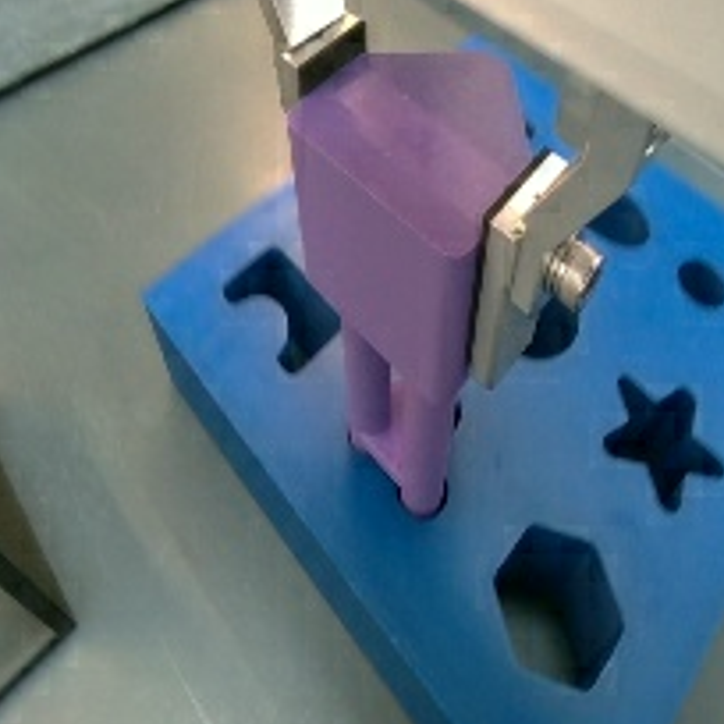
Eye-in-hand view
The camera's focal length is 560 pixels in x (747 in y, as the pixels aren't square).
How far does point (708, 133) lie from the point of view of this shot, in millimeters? 69 mm
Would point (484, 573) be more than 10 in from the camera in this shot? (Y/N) N
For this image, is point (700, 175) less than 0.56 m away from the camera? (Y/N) Y
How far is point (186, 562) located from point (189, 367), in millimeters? 65 mm
